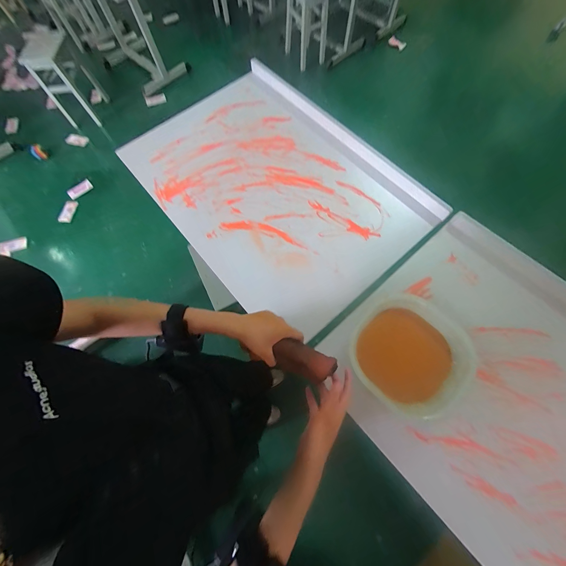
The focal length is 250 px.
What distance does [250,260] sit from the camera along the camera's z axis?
28.95 inches

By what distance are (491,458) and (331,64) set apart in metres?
2.70

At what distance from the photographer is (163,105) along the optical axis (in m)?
2.02

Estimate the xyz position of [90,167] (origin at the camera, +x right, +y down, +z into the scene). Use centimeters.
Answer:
(-132.6, -79.7, 173.5)

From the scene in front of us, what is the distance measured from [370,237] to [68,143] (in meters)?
2.24

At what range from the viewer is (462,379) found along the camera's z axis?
19.86 inches

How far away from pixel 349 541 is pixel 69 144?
9.665 ft

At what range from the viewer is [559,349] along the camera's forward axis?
0.61m

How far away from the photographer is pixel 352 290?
681 mm

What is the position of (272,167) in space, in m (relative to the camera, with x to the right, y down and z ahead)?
(-0.035, -0.379, 0.831)

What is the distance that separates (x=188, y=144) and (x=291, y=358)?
0.80 meters

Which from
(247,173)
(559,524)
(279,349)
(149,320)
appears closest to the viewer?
(149,320)

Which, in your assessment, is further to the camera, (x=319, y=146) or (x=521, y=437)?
(x=319, y=146)

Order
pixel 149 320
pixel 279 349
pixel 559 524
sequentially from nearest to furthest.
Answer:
pixel 149 320 → pixel 279 349 → pixel 559 524

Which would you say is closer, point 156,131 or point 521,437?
point 521,437

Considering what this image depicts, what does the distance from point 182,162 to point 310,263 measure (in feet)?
1.83

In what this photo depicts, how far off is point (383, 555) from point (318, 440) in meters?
1.24

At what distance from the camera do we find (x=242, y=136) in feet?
2.87

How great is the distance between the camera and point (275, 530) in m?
0.30

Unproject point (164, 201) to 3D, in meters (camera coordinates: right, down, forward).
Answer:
(-0.373, -0.255, 0.792)

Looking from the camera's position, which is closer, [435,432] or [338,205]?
[435,432]

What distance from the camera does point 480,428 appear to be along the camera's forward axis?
0.54 metres

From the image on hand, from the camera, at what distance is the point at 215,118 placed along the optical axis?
2.950 feet
